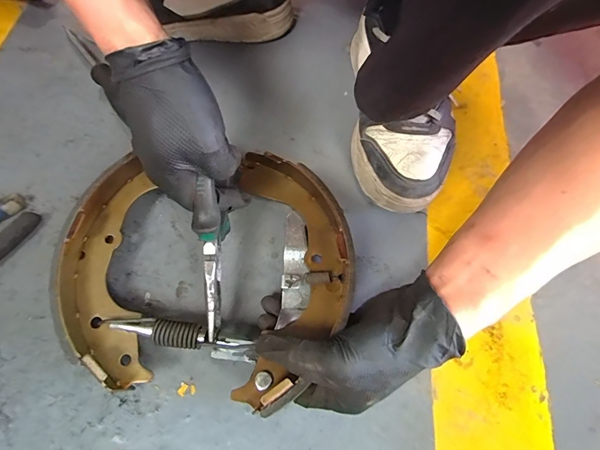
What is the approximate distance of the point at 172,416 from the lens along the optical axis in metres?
0.300

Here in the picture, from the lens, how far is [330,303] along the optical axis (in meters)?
0.307

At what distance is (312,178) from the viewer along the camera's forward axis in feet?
1.101

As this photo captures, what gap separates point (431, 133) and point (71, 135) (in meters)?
0.407

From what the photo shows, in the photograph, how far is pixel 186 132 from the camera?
22.4 centimetres

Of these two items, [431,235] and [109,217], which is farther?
[431,235]

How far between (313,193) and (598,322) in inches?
12.32

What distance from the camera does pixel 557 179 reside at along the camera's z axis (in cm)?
25.4

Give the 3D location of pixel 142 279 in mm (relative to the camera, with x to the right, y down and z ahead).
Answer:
(-157, 54, 345)

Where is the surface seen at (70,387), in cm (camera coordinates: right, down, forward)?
(-20.2, 14.4, 30.2)

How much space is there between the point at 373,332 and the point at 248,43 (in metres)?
0.419

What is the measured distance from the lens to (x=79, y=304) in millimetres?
300

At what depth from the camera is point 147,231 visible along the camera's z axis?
14.30 inches

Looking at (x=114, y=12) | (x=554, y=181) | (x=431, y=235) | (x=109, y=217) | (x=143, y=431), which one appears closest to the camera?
(x=114, y=12)

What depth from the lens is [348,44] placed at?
0.491 meters

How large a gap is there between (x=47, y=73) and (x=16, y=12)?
0.129 meters

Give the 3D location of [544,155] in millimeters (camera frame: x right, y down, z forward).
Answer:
(175, -50, 266)

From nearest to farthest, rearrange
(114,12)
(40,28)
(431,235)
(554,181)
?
(114,12), (554,181), (431,235), (40,28)

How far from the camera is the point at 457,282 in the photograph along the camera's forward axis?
261 mm

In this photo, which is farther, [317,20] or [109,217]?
[317,20]

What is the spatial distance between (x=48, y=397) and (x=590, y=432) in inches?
19.00

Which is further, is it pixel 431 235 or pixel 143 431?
pixel 431 235

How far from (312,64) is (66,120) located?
316 mm
